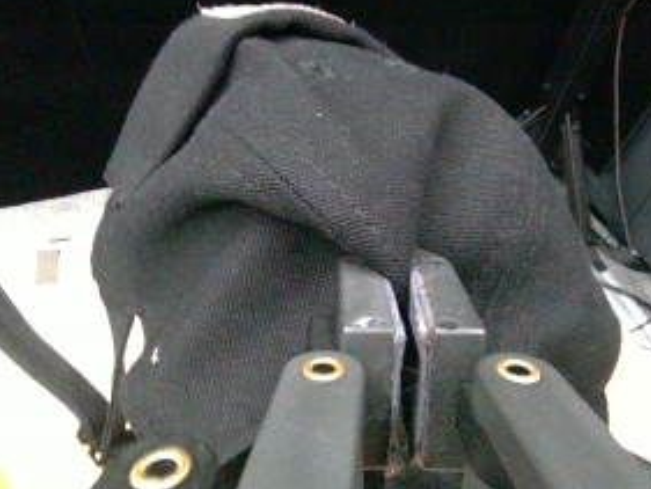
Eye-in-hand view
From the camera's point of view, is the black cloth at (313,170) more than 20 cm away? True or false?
False
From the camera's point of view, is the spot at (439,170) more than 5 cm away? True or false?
True
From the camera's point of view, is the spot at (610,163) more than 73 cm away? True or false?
True
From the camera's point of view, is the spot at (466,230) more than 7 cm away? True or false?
True
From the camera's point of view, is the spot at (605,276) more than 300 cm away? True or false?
False
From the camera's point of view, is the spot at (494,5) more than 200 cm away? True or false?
False
